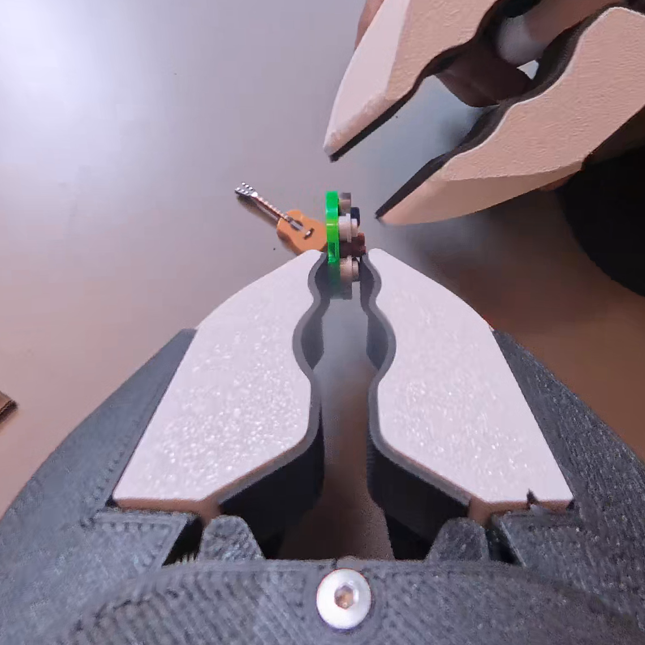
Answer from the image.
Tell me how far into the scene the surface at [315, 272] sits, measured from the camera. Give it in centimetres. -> The depth is 11.6 centimetres.
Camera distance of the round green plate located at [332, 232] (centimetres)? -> That's 11.9 centimetres.
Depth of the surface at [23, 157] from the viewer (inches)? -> Depth: 6.2 inches.
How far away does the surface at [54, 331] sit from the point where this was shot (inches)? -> Estimated at 5.6 inches.
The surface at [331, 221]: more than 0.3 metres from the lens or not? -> No.
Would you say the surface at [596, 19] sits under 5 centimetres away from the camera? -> No.
